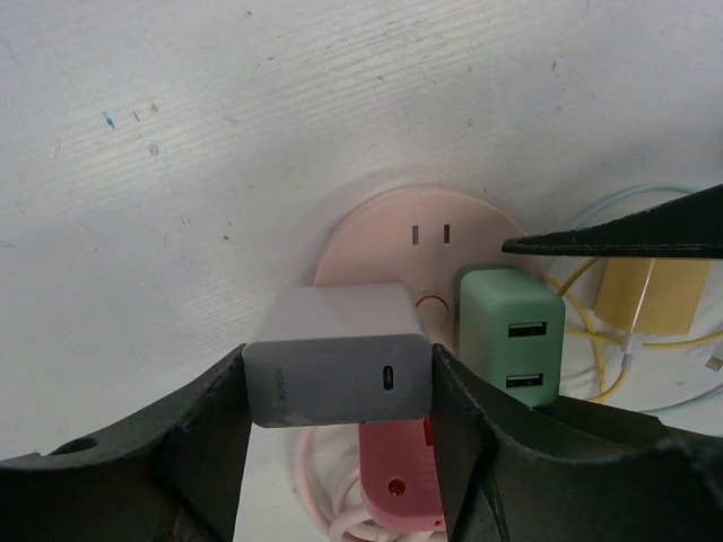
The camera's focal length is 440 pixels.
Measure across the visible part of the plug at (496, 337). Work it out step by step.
Real size ≈ 3.7 cm
Edge pixels: (458, 337), (563, 337)
Apparent size = 563 − 458 = 105 px
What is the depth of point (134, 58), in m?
0.167
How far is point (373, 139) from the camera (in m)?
0.190
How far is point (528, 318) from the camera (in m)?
0.136
